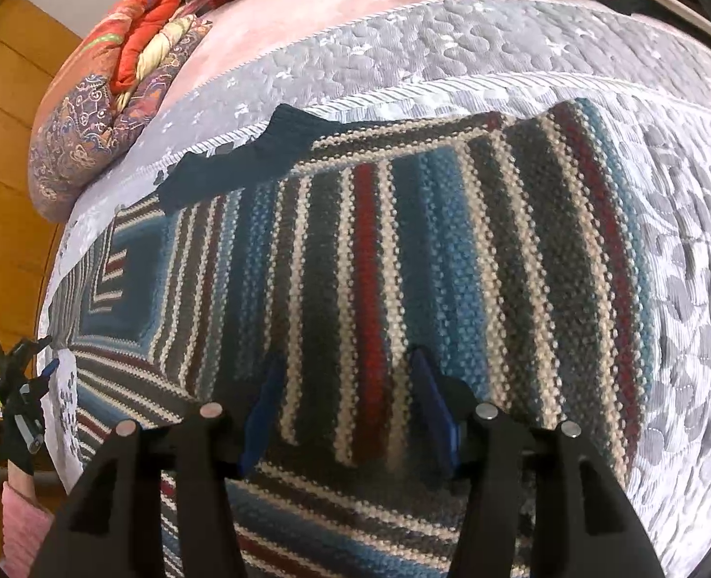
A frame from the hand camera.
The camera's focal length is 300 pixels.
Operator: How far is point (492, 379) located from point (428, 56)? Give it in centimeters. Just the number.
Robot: 22.8
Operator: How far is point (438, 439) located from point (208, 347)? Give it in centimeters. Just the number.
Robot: 14.7
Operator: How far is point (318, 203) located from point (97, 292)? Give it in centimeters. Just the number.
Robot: 32.7
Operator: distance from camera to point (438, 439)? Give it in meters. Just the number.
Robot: 0.078
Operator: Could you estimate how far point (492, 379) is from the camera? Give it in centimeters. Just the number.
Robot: 9.9
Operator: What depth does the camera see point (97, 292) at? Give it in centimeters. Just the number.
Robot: 27.2
